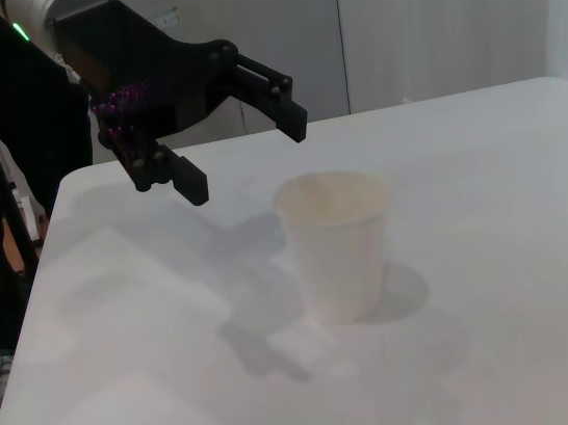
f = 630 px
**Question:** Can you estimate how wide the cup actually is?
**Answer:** Approximately 6.0 cm.

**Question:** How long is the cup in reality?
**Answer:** Approximately 9.9 cm.

